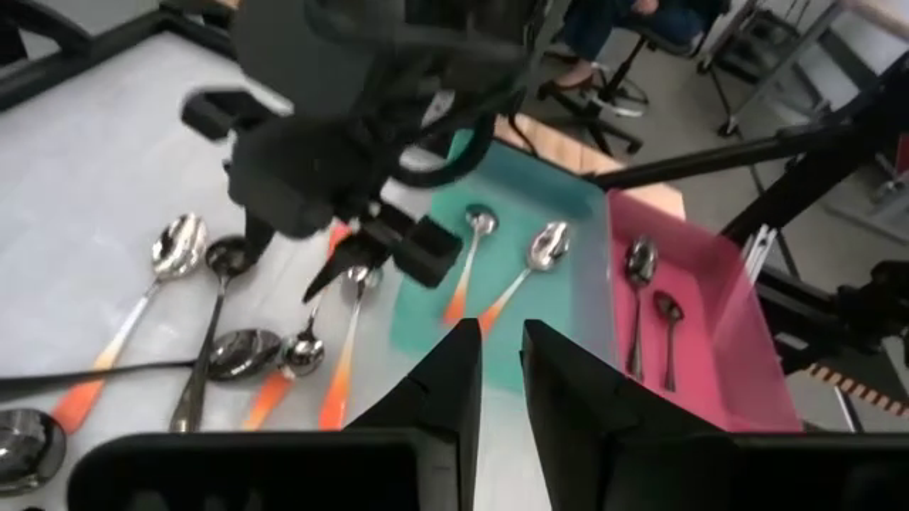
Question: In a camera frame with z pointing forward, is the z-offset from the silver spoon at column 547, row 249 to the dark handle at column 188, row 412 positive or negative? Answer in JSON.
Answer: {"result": "negative"}

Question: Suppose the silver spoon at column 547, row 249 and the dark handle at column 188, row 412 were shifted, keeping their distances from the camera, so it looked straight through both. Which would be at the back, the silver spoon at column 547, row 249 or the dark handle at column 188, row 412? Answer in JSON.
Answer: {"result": "the silver spoon"}

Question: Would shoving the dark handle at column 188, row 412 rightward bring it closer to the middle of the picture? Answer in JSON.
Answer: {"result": "yes"}

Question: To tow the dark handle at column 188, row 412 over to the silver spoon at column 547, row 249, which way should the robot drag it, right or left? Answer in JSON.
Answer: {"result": "right"}

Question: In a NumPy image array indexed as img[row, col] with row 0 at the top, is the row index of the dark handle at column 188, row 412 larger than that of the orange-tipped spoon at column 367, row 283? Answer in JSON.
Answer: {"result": "yes"}

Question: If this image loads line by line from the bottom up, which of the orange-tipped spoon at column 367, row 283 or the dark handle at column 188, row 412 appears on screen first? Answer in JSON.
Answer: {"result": "the dark handle"}

